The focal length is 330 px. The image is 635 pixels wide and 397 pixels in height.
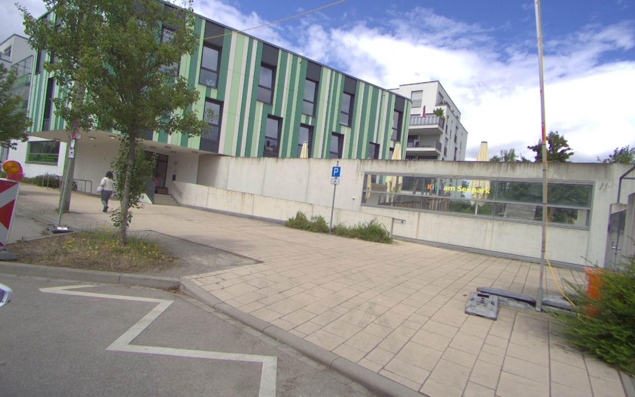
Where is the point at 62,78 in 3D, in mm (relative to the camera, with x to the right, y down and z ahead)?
(-4546, -2194, 5781)

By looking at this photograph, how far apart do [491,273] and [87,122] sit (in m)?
9.72

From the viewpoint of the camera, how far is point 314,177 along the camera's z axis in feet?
55.0

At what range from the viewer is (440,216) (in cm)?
1310

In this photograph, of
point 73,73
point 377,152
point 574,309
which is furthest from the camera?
point 377,152

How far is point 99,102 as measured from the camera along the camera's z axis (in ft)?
18.5

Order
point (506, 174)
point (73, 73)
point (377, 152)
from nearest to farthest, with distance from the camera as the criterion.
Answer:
point (73, 73) → point (506, 174) → point (377, 152)

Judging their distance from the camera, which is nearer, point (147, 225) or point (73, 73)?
point (73, 73)

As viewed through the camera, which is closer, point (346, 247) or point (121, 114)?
point (121, 114)

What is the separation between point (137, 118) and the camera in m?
6.39

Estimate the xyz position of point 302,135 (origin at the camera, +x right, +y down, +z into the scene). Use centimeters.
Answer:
(-131, -535, 2524)

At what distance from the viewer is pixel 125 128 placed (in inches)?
259

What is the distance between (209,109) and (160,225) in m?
5.44

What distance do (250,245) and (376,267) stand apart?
3316mm

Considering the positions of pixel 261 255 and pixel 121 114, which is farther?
pixel 261 255

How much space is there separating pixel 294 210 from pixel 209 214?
14.3 ft

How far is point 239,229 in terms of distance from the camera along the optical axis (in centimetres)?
1194

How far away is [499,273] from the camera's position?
8.30 metres

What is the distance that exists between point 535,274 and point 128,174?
10.1 metres

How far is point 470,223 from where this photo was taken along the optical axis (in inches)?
490

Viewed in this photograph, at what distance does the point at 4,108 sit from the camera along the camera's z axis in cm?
1622

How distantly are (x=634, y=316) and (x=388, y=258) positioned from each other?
5.61 meters

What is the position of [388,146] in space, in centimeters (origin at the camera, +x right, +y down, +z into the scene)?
(603, -506, 2836)
